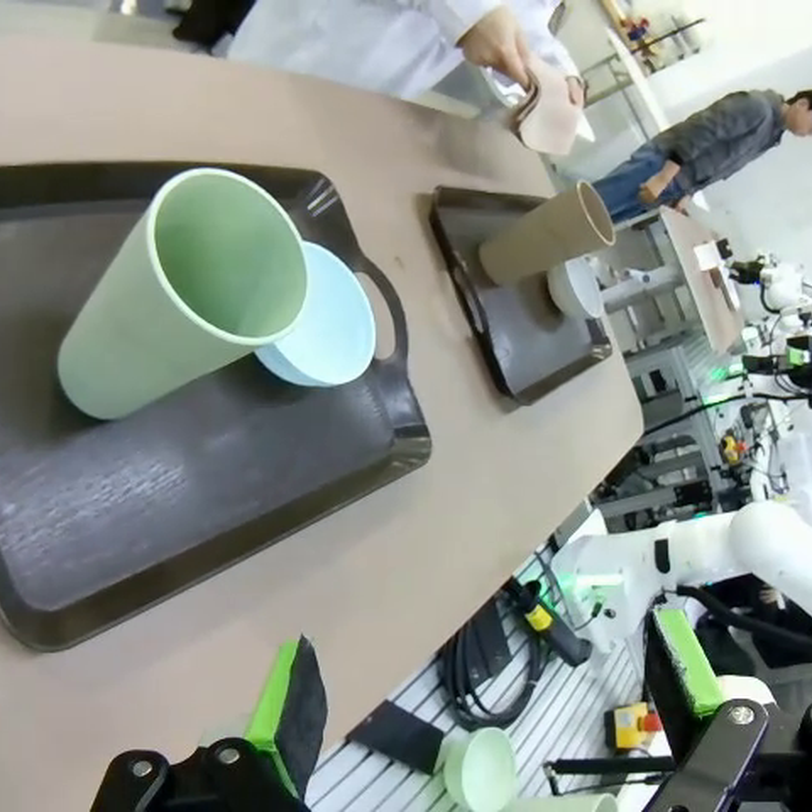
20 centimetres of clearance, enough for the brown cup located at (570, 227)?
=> yes
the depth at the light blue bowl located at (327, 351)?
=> roughly 43.4 centimetres
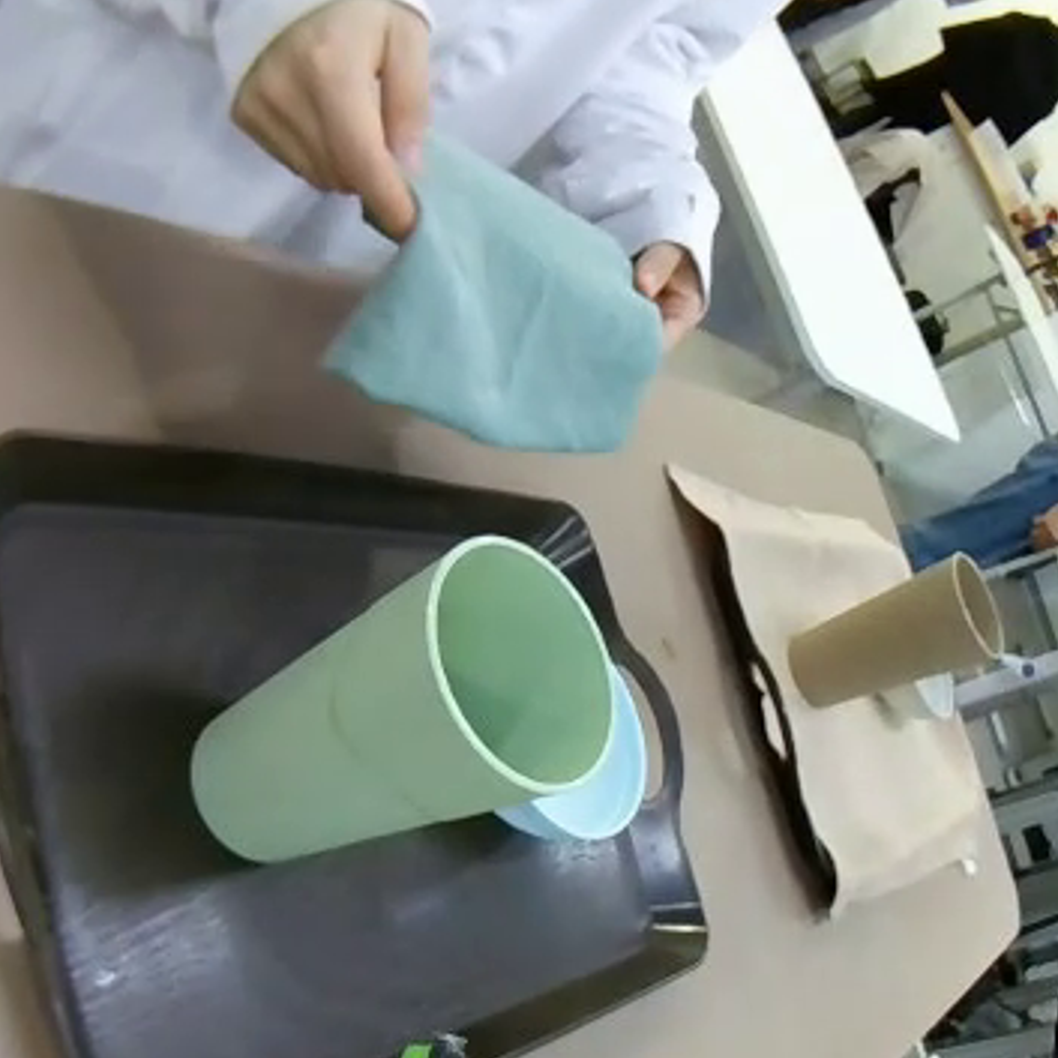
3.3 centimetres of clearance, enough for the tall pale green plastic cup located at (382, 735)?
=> no
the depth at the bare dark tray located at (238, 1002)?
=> roughly 38.7 centimetres
